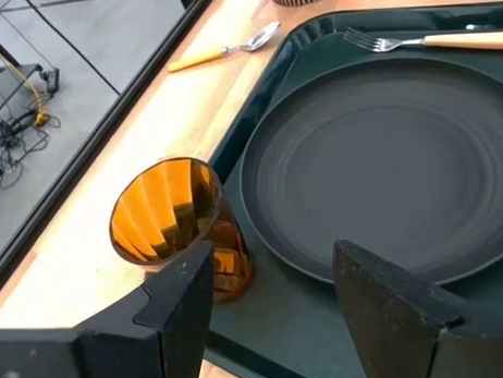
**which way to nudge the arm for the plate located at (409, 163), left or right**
Right

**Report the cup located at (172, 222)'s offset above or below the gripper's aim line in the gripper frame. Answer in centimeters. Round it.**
Down 7 centimeters

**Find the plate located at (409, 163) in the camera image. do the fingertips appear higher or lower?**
Lower

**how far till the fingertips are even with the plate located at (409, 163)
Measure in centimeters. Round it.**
23 centimeters

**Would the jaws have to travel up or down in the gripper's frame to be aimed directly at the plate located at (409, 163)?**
Down

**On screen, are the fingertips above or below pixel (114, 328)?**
Above

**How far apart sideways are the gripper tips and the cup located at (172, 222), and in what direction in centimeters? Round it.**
Left 7 centimeters

